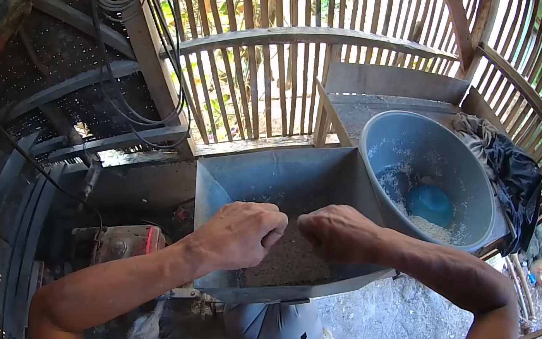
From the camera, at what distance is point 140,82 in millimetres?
901

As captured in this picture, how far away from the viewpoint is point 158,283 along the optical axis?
20.2 cm

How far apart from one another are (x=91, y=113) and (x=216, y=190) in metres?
0.99

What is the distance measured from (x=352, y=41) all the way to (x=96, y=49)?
1.03 metres

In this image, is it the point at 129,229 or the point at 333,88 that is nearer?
the point at 129,229

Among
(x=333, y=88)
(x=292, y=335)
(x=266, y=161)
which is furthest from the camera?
(x=333, y=88)

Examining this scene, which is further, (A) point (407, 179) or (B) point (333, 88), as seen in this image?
(B) point (333, 88)

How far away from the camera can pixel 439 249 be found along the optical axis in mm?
231

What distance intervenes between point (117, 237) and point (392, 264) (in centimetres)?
89.3

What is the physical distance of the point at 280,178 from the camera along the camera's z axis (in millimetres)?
443

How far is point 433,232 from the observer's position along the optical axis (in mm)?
515

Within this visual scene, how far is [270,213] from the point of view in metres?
0.27

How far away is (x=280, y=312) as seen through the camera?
0.71 meters

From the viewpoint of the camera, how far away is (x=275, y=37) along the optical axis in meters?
0.76

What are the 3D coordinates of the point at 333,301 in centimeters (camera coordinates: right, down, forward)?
(34.7, 69.6, 110.5)

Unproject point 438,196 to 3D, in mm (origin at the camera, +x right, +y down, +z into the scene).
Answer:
(504, 71, 582)

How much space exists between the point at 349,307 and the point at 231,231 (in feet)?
4.04

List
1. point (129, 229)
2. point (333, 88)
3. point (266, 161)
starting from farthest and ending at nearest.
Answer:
point (333, 88)
point (129, 229)
point (266, 161)

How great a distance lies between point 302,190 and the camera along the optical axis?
1.532 feet

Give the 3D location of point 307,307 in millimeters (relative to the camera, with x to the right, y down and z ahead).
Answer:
(131, 463, 699)

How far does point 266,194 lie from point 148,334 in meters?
0.94

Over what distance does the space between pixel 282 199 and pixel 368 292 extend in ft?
3.62
